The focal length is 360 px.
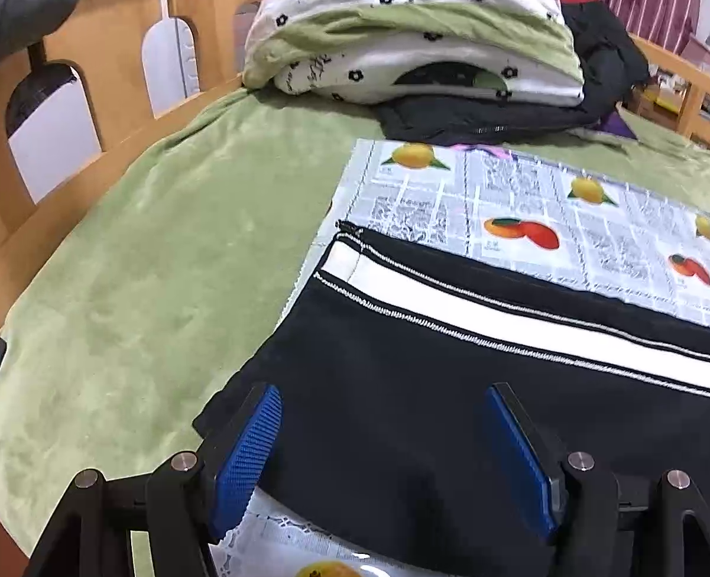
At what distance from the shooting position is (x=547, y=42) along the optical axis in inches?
16.40

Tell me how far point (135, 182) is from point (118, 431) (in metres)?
0.355

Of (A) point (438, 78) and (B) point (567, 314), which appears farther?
(A) point (438, 78)

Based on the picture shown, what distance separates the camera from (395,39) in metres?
0.461

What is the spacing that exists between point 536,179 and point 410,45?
0.915 ft

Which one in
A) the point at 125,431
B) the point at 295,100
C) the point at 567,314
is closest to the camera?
the point at 125,431

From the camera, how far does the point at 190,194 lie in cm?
41.0

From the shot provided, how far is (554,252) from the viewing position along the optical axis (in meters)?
0.325

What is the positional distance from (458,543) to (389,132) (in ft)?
1.660

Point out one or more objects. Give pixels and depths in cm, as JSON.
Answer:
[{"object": "fruit-print sheet", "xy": [595, 216], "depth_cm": 37.3}, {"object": "black pants", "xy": [427, 421], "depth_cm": 20.6}, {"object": "folded floral quilt", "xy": [418, 3], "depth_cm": 42.4}, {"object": "green bed", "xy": [164, 263], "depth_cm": 32.2}]

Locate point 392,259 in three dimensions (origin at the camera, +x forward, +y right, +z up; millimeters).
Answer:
(294, 30, 24)

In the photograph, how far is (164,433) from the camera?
0.672 feet

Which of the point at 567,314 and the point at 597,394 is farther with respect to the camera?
the point at 567,314

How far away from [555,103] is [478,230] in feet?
1.187

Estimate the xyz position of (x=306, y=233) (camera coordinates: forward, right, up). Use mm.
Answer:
(352, -48, 54)

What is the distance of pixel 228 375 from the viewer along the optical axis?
240mm

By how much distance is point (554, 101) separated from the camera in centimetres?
48.5

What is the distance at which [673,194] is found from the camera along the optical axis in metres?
0.453
